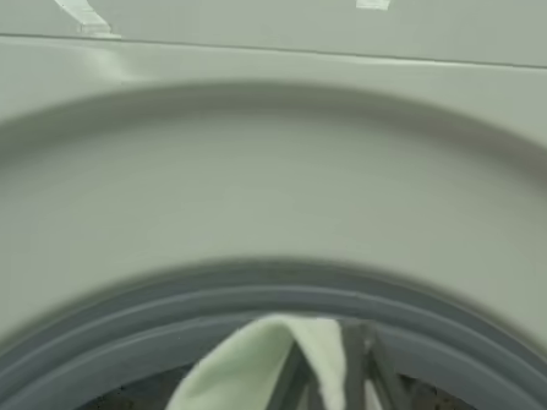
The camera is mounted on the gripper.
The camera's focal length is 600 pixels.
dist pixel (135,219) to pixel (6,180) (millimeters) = 42
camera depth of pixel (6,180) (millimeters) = 204
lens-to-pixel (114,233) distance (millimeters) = 201
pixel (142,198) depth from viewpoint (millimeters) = 202
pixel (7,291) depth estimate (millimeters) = 201
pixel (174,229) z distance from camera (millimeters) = 200
